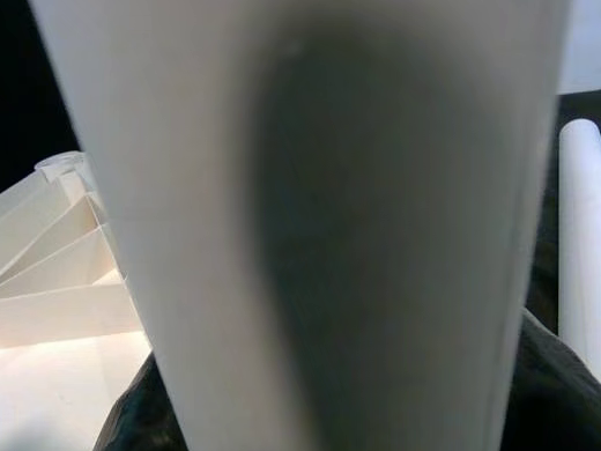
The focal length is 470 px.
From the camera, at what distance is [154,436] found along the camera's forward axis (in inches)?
2.37

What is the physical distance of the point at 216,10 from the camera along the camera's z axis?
4.2 cm

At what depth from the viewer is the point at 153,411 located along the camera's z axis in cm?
6.2

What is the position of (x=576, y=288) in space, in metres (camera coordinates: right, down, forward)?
(0.152, 0.035, 0.264)

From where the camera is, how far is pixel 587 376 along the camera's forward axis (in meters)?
0.066

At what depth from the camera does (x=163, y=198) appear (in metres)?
0.050

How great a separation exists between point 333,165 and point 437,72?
0.013 m

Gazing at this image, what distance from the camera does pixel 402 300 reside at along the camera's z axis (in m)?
0.051

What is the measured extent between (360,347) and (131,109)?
36mm

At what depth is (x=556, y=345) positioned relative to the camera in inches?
2.76

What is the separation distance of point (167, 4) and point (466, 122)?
3.0cm

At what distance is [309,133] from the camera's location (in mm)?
45

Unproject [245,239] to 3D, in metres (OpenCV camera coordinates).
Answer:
(-0.006, 0.002, 0.049)

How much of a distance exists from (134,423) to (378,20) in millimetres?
56

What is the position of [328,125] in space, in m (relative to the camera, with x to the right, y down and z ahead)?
(0.003, -0.009, 0.044)

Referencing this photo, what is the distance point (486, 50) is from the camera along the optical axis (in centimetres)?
4.4
